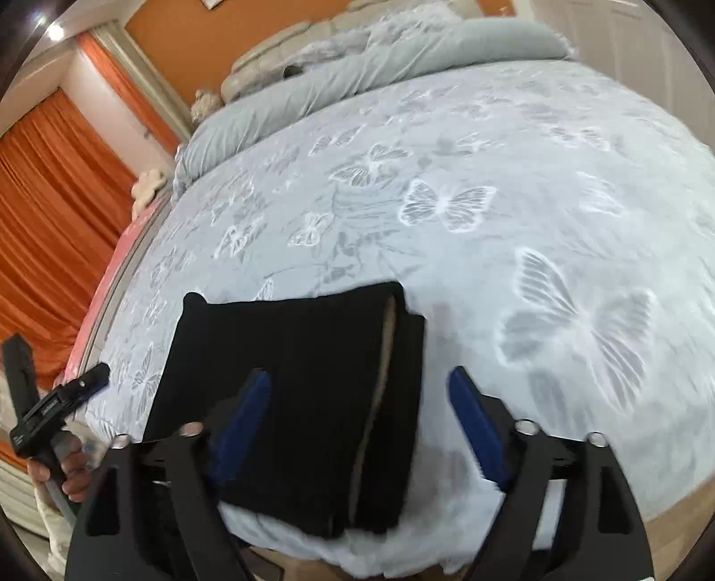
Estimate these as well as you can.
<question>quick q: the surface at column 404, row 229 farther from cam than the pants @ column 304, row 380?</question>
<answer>Yes</answer>
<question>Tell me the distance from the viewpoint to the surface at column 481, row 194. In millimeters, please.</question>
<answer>266</answer>
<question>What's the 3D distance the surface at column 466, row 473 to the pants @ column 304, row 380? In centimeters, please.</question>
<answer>12.4</answer>
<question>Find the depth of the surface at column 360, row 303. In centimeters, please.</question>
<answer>18.5</answer>
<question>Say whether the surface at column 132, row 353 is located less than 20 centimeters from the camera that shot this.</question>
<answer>No</answer>
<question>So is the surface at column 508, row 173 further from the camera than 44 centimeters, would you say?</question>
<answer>No</answer>
